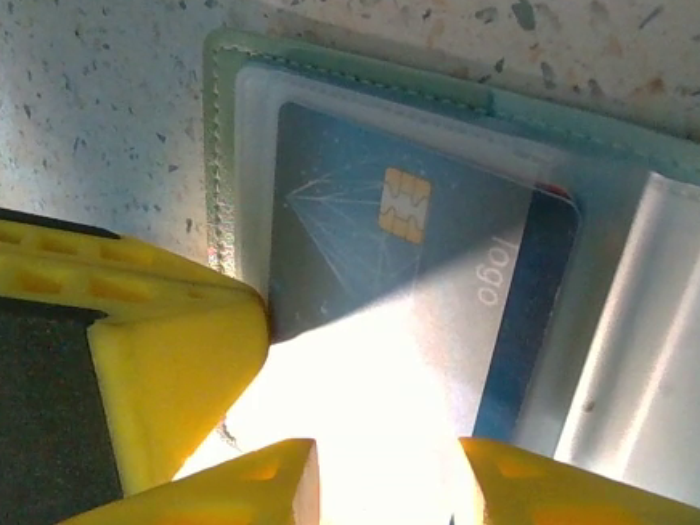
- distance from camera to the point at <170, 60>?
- 13.9 centimetres
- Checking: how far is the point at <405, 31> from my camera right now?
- 10.1 centimetres
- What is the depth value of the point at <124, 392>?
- 9.8 centimetres
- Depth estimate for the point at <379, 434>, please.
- 12.4 centimetres
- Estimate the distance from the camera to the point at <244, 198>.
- 12.8 centimetres
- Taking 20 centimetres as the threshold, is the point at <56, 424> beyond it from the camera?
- no
